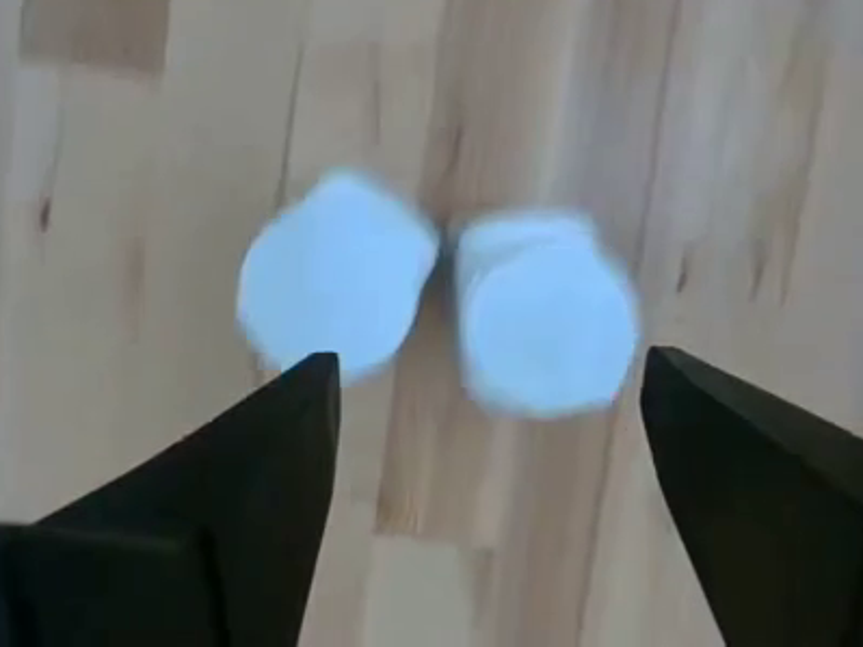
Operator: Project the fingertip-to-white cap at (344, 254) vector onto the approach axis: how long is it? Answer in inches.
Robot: Around 1.9 inches.
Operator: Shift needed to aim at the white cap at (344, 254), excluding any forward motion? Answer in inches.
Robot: Left by 1.1 inches, then up by 0.1 inches.
